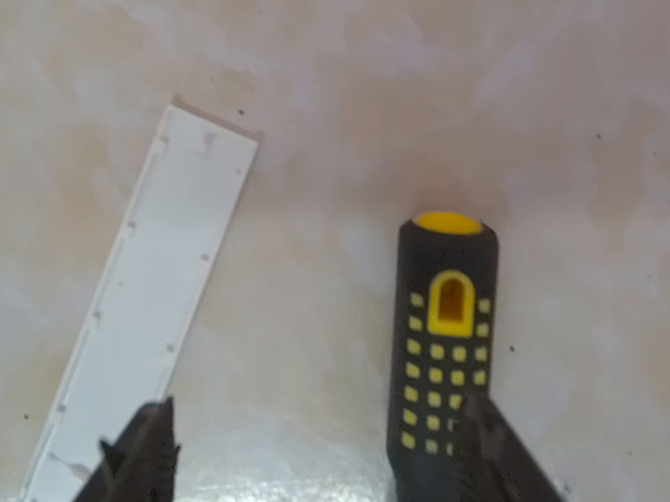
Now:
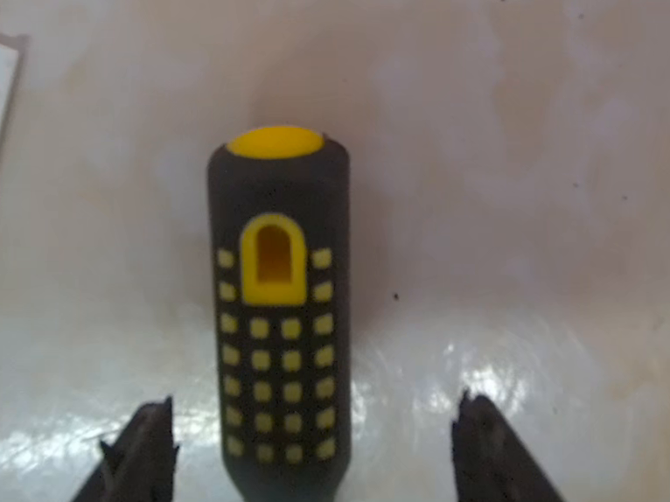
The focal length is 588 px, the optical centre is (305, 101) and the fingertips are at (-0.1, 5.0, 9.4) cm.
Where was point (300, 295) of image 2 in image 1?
[468, 330]
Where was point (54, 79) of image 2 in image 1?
[277, 164]
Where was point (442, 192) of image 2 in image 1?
[552, 272]
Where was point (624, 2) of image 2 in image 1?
out of view
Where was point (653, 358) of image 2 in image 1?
out of view
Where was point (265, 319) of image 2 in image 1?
[441, 346]
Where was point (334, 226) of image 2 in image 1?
[490, 285]
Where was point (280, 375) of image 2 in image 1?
[448, 387]
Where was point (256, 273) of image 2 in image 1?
[438, 312]
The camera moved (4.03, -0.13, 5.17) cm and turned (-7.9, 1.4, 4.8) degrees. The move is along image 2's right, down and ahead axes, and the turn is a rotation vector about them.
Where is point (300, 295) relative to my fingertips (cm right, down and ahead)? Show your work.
In image 1: (468, 330)
Lens distortion: small
Without the rotation = (468, 330) rotated by (7.9, -1.4, -4.8) degrees = (461, 227)
Disparity in x = 461 - 300 = 161 px
Pixels from centre = 461 - 305 = 156 px
Depth = (focal length · move right - pixels from centre · move ahead) / disparity = (588 · 4.03 - 156 · 5.17) / 161 = (2369.64 - 806.52) / 161 = 1563.12 / 161 = 9.7 cm
Right of the camera ≈ -0.1 cm
Down from the camera ≈ 3.0 cm
Offset = (right, down, depth) - fingertips = (-0.1, 3.0, 9.7) - (-0.1, 5.0, 9.4) = (0.0, -2.0, 0.3) cm
Would closing now pinch that exact spot? maybe
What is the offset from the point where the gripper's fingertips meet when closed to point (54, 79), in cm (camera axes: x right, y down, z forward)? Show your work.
In image 1: (277, 164)
Lens distortion: small
Without the rotation = (277, 164) rotated by (7.9, -1.4, -4.8) degrees = (265, 86)
Disparity in x = 265 - 54 = 211 px
Pixels from centre = 265 - 305 = -40 px
Depth = (focal length · move right - pixels from centre · move ahead) / disparity = (588 · 4.03 - (-40) · 5.17) / 211 = (2369.64 - (-206.8)) / 211 = 2576.44 / 211 = 12.2 cm
Right of the camera = (x - centre x) · depth / focal length = (54 - 305) · 12.2 / 588 = -5.2 cm
Down from the camera = (y - centre y) · depth / focal length = (79 - 101) · 12.2 / 588 = -0.5 cm
Offset = (right, down, depth) - fingertips = (-5.2, -0.5, 12.2) - (-0.1, 5.0, 9.4) = (-5.1, -5.5, 2.8) cm
Would closing now pinch that exact spot? no
